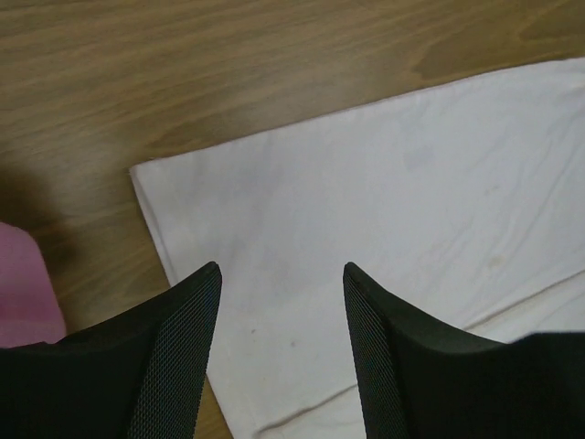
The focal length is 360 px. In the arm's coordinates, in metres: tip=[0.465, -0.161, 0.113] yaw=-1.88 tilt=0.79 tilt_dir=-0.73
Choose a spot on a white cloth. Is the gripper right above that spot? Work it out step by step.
White cloth: at (448, 187)
Going straight down, the gripper lands at: (232, 231)
Offset right in the picture: about 0.175 m
Offset up in the picture: about 0.022 m
Picture right, in the arm's axes = (cos(yaw), sin(yaw)) = (cos(-1.88), sin(-1.88)) = (-0.304, -0.953)
Picture up, in the arm's axes = (-sin(yaw), cos(yaw)) = (0.953, -0.304)
Move = offset right * picture right + offset up * picture up = 0.175 * (-0.304, -0.953) + 0.022 * (0.953, -0.304) = (-0.032, -0.173) m
New position = tip + move = (0.465, -0.161) + (-0.032, -0.173) = (0.433, -0.334) m
Distance to move = sqrt((-0.032)^2 + (-0.173)^2) = 0.176 m
Lined up (within 0.02 m)? 0.176 >= 0.02, so no
